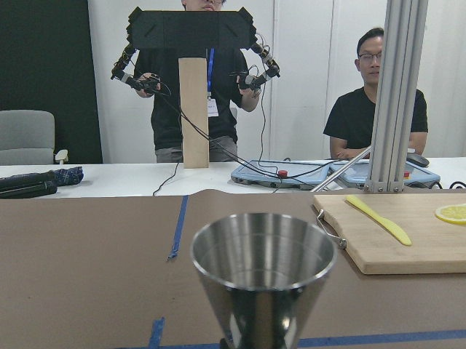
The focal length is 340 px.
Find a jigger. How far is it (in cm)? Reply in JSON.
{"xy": [263, 265], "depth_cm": 14.4}
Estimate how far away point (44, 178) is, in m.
0.981
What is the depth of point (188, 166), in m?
1.276
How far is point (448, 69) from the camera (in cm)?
252.1
